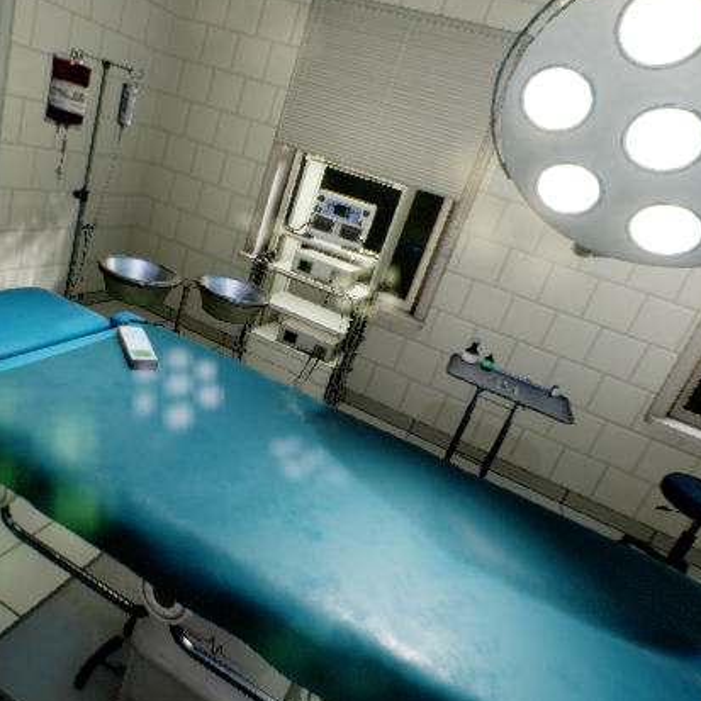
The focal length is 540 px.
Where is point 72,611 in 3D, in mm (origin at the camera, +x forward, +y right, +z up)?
(1632, -876, -815)

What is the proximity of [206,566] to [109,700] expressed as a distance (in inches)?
35.4

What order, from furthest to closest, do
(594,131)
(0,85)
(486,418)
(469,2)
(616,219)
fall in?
(486,418)
(469,2)
(0,85)
(616,219)
(594,131)

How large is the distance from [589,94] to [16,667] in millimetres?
1955

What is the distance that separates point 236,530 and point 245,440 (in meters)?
0.31

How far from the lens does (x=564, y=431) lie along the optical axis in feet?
11.5

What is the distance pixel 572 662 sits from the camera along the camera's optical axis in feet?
3.30

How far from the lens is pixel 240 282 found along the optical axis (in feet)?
9.26

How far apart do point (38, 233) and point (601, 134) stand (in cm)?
319

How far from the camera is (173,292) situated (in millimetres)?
4062

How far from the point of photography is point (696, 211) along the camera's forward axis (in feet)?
3.73

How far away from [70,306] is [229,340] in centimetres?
238

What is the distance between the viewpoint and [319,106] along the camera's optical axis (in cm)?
340

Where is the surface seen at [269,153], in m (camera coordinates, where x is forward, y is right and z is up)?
(3.60, -0.57, 1.34)

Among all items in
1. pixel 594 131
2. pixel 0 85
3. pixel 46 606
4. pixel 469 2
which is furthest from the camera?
pixel 469 2

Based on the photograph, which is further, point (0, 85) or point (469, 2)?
point (469, 2)

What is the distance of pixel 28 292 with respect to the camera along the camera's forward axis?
1.60 metres

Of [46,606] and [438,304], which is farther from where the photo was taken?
[438,304]

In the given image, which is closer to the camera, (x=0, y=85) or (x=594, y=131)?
(x=594, y=131)

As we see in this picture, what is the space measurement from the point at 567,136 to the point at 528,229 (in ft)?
7.35

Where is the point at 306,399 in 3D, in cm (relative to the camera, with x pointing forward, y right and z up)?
(159, -14, -14)

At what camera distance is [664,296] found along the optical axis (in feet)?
10.5

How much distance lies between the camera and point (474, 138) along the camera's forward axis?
3211mm
